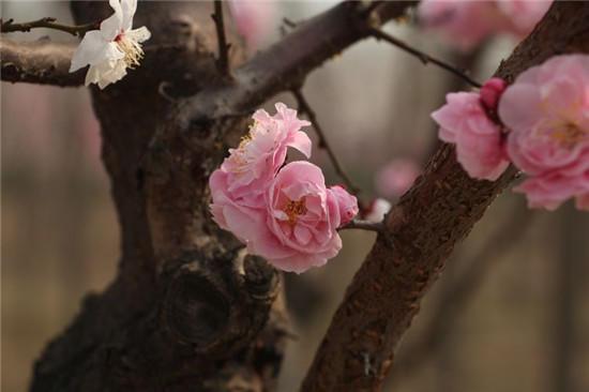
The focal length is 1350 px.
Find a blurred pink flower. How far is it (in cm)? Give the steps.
Pixel: (472, 135)
Edges: (448, 94), (496, 179)
Size in pixels = √((496 - 448)² + (179 - 94)²) = 98 px
Actual size ≈ 2.6 cm
Distance from the camera = focal length · actual size / size in pixels = 1350 · 2.6 / 98 = 35.8 cm
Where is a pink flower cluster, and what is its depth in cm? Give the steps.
Pixel: (280, 195)
Edges: (254, 114), (316, 266)
Size in pixels = √((316 - 254)² + (266 - 114)²) = 164 px
Actual size ≈ 4.7 cm
Distance from the camera = focal length · actual size / size in pixels = 1350 · 4.7 / 164 = 38.7 cm
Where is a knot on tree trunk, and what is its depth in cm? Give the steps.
Pixel: (216, 301)
Edges: (160, 318), (278, 282)
Size in pixels = √((278 - 160)² + (318 - 282)²) = 123 px
Actual size ≈ 4.4 cm
Distance from the camera = focal length · actual size / size in pixels = 1350 · 4.4 / 123 = 48.3 cm
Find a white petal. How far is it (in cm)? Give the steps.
Pixel: (106, 73)
Edges: (86, 79), (125, 66)
Size in pixels = √((125 - 86)² + (79 - 66)²) = 41 px
Actual size ≈ 1.2 cm
Distance from the camera = focal length · actual size / size in pixels = 1350 · 1.2 / 41 = 39.5 cm
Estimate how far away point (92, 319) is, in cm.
56.3
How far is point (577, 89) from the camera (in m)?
0.34
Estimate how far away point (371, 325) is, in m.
0.46
